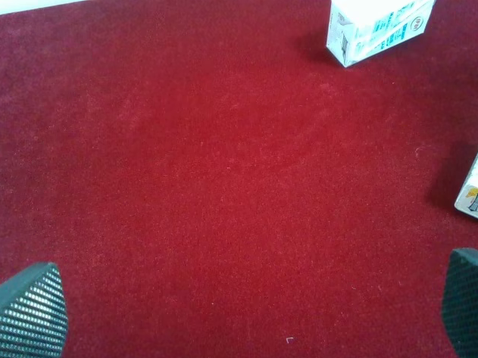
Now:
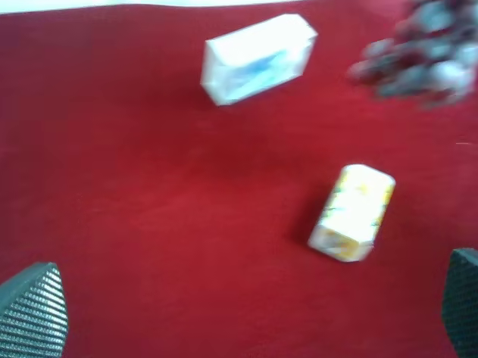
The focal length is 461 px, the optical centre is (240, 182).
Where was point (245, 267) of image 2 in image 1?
[381, 229]
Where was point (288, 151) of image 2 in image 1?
[422, 110]
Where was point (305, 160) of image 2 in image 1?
[443, 118]
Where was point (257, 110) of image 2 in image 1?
[385, 70]
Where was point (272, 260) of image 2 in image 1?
[411, 223]
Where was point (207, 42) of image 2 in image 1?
[327, 7]
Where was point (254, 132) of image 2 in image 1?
[383, 92]
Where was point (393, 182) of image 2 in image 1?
out of view
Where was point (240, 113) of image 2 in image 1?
[367, 75]
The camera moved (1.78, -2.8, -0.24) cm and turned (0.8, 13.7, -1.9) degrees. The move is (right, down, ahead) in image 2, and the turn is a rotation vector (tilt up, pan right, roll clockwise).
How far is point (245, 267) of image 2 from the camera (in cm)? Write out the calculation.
Match in image 1: (381, 229)
Lens distortion: small
Without the rotation = (381, 229) rotated by (-0.8, -13.7, 1.9) degrees = (265, 236)
Disparity in y = 236 - 267 = -31 px
Pixels from centre = 236 - 182 = 54 px
Depth = (focal length * move down - pixels from centre * move ahead) / disparity = (461 * (-2.8) - 54 * (-0.24)) / (-31) = (-1290.8 - (-12.96)) / (-31) = -1277.84 / (-31) = 41.2 cm
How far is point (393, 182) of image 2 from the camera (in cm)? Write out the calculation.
Match in image 1: out of view, so can't triangulate
Depth ~ 50.7 cm
